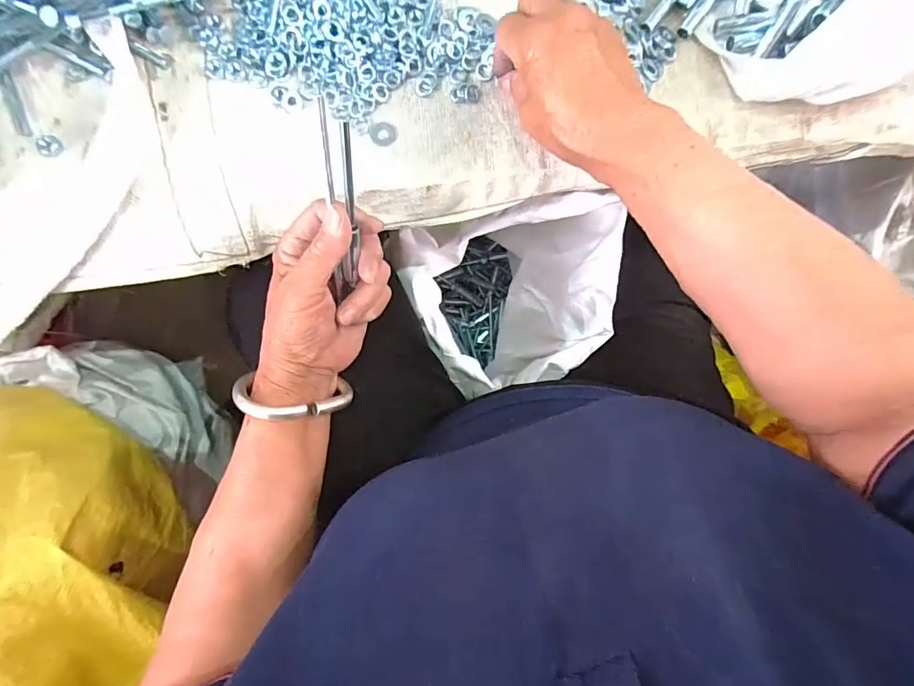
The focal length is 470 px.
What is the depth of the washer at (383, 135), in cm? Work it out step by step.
Edge pixels: (369, 133), (397, 133)
Real size ~ 2.1 cm
Size in pixels = 397 - 369 = 28 px
Depth = focal length * real size / size in pixels = 470 * 2.1 / 28 = 35.2 cm
